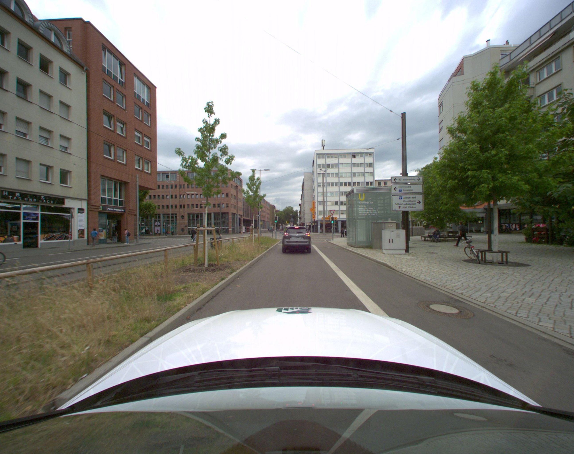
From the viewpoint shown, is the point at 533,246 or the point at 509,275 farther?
the point at 533,246

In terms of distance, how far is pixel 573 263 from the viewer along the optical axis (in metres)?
8.09

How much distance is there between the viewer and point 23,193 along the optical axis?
16.0m

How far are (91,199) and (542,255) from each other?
33.9m

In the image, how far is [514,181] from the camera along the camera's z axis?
725cm

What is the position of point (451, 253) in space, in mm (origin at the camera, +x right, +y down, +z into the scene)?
(8996, 1561, 12019)

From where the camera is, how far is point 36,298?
9.95 ft

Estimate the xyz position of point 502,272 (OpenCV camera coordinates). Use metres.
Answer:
(6.62, 1.46, 6.72)

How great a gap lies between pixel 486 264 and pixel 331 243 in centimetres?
1477

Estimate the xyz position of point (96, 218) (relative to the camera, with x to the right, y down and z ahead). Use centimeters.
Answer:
(-2006, -70, 2219)

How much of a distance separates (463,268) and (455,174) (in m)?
4.37

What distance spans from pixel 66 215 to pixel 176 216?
51.6 m

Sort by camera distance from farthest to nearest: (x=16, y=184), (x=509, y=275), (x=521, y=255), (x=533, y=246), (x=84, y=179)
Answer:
(x=84, y=179) > (x=16, y=184) > (x=533, y=246) > (x=521, y=255) > (x=509, y=275)

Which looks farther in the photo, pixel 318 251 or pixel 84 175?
pixel 84 175

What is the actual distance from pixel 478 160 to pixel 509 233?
1044 inches

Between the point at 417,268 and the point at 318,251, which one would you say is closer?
the point at 417,268

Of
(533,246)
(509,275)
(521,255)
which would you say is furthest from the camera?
(533,246)

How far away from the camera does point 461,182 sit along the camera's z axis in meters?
9.07

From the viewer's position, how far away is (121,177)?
984 inches

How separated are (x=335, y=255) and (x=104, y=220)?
84.4 ft

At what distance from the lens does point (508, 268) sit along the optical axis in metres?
7.39

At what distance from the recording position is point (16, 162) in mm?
15784

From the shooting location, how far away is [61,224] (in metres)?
19.9
